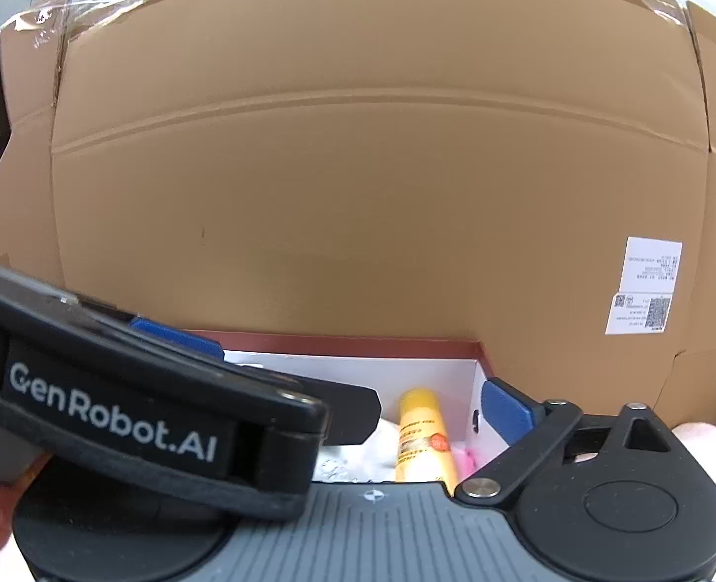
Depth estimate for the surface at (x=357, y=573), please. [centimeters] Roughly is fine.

~4 cm

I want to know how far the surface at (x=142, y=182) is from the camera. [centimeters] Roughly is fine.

~28 cm

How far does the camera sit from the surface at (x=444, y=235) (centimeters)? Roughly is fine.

~27 cm

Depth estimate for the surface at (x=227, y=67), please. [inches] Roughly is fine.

~10 in

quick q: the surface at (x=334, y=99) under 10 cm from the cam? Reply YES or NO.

NO

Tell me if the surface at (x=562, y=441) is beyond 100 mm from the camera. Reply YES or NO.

NO

